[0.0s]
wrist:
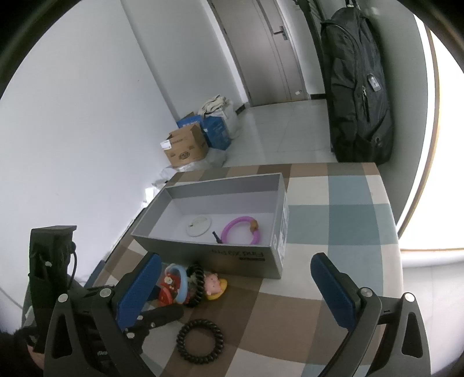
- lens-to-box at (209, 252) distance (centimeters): 16
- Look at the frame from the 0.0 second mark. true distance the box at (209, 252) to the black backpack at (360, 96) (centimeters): 41
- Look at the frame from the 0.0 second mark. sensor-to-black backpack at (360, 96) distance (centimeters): 26
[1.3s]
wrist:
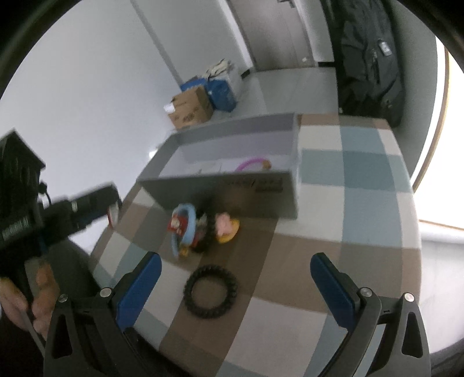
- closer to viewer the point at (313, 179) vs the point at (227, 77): point at (313, 179)
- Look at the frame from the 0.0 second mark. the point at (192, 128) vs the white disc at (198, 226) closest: white disc at (198, 226)
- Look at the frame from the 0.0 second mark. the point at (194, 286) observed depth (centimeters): 17
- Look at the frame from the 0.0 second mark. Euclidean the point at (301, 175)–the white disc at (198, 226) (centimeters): 18
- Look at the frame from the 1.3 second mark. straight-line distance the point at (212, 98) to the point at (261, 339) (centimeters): 136
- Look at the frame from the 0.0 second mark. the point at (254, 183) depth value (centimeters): 21
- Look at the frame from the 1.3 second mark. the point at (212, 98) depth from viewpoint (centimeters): 114
